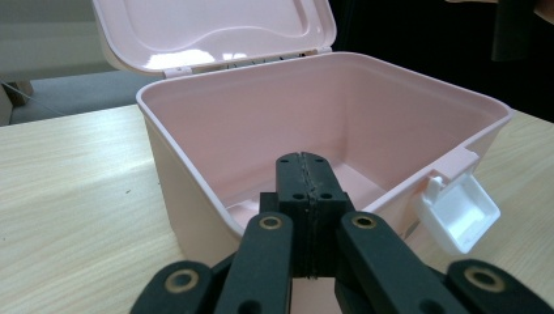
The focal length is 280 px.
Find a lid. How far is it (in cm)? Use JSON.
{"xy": [163, 34], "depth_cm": 22.7}
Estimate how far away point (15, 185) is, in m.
0.280
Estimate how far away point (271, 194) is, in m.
0.095
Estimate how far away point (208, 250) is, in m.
0.134
